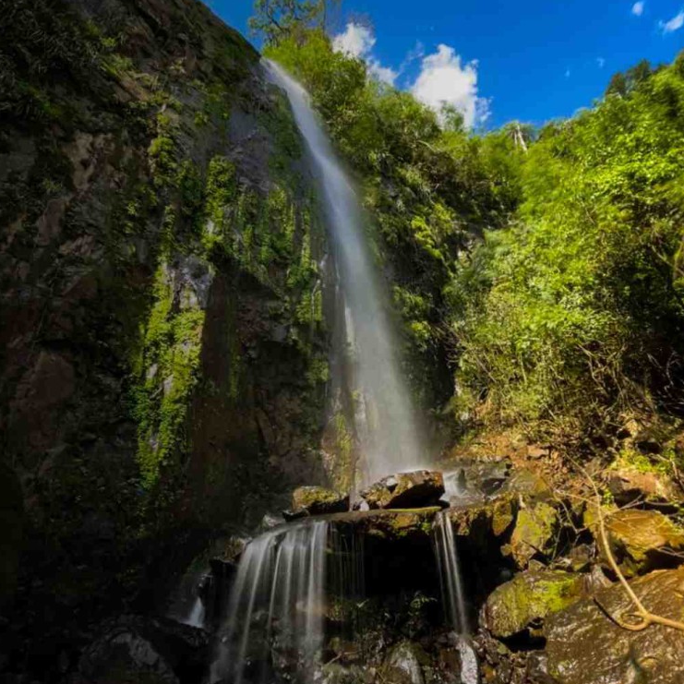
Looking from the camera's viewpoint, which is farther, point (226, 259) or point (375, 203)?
point (375, 203)

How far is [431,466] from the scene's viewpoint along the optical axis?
11.8m

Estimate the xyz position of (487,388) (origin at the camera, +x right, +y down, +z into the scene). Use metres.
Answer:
(4.07, 1.29, 12.58)

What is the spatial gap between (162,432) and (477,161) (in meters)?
20.2

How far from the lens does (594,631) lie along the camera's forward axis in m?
5.10

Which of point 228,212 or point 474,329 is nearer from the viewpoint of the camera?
point 228,212

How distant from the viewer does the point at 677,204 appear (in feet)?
20.2

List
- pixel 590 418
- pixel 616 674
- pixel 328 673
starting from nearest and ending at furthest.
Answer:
pixel 616 674, pixel 328 673, pixel 590 418

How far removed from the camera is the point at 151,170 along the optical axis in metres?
8.01

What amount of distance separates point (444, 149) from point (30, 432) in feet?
65.2

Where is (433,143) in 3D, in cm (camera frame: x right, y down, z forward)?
(418, -907, 2084)

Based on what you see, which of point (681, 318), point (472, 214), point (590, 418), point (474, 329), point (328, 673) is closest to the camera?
point (328, 673)

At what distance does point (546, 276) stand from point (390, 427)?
510 cm

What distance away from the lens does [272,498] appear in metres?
8.32

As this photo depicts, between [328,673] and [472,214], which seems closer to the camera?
[328,673]

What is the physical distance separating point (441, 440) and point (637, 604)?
824 cm

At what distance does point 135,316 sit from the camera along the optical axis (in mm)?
6829

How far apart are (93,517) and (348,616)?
3.61 m

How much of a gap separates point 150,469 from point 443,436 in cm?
879

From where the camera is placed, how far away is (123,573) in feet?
18.9

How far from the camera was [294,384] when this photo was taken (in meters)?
9.46

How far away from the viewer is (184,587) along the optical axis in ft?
21.2

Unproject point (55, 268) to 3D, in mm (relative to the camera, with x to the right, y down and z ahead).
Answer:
(-3816, -982, 6044)
